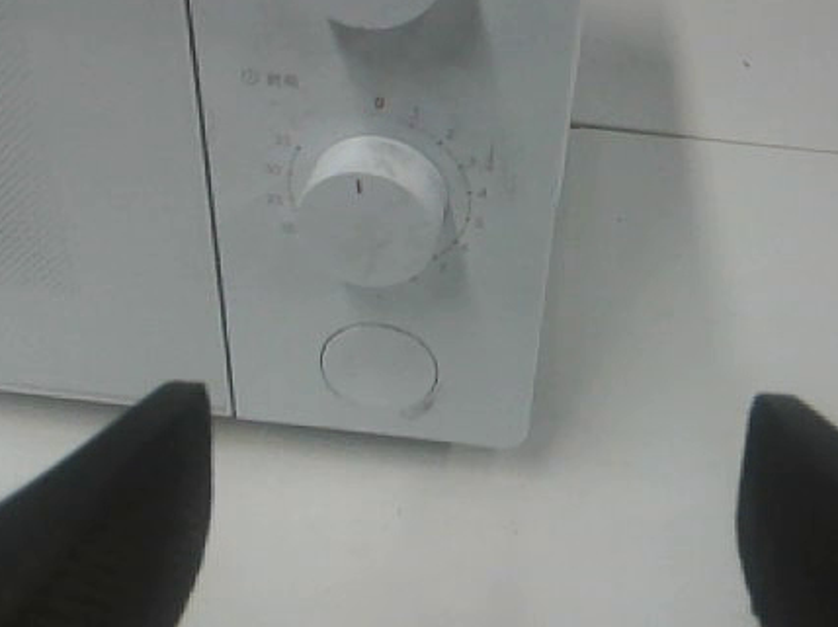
the button breadth = 0.035m.
